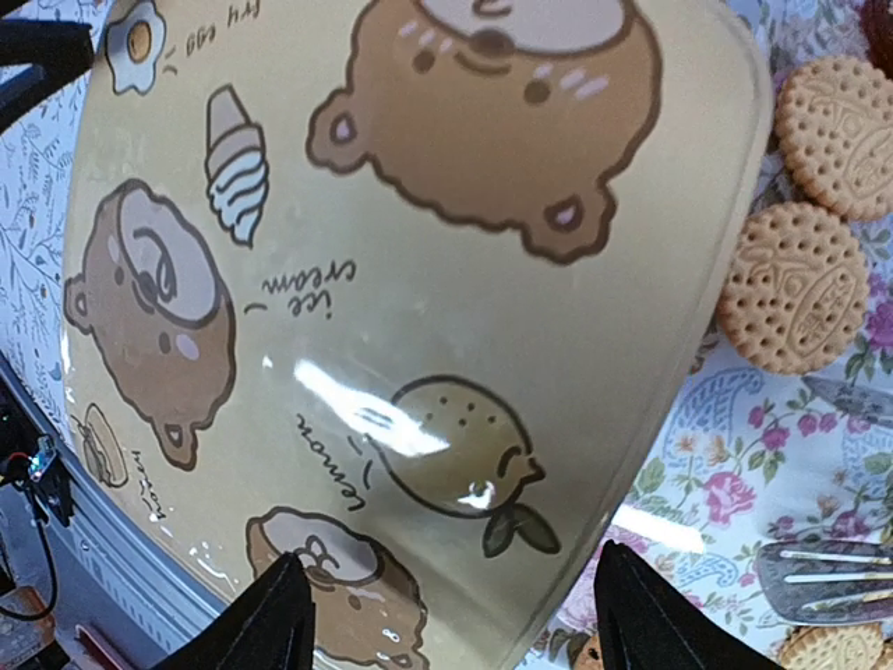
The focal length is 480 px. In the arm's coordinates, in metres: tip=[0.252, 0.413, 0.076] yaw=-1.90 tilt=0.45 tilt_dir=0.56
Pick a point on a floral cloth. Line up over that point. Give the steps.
Floral cloth: pixel (755, 461)
Going straight down, the gripper lands at: (455, 574)
Gap right in the picture ≈ 0.076 m
Gap up in the picture ≈ 0.005 m
Picture right, in the arm's axes = (cos(yaw), sin(yaw)) = (cos(-1.90), sin(-1.90)) = (-0.323, -0.946)
Picture up, in the arm's axes = (-sin(yaw), cos(yaw)) = (0.946, -0.323)
Move = gap right · picture right + gap up · picture up = 0.076 · (-0.323, -0.946) + 0.005 · (0.946, -0.323) = (-0.020, -0.074) m
Goal = tip + move = (0.252, 0.413) + (-0.020, -0.074) = (0.232, 0.339) m
Distance to move = √((-0.020)² + (-0.074)²) = 0.077 m
Already lined up (within 0.02 m)? 0.077 ≥ 0.02, so no
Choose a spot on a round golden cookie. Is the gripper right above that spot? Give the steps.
Round golden cookie: pixel (796, 292)
Going straight down, the gripper lands at: (455, 574)
Gap right in the picture ≈ 0.080 m
Gap up in the picture ≈ 0.058 m
Picture right, in the arm's axes = (cos(yaw), sin(yaw)) = (cos(-1.90), sin(-1.90)) = (-0.323, -0.946)
Picture up, in the arm's axes = (-sin(yaw), cos(yaw)) = (0.946, -0.323)
Move = gap right · picture right + gap up · picture up = 0.080 · (-0.323, -0.946) + 0.058 · (0.946, -0.323) = (0.029, -0.094) m
Goal = tip + move = (0.252, 0.413) + (0.029, -0.094) = (0.281, 0.319) m
Distance to move = √(0.029² + (-0.094)²) = 0.098 m
Lined up (within 0.02 m)? 0.098 ≥ 0.02, so no
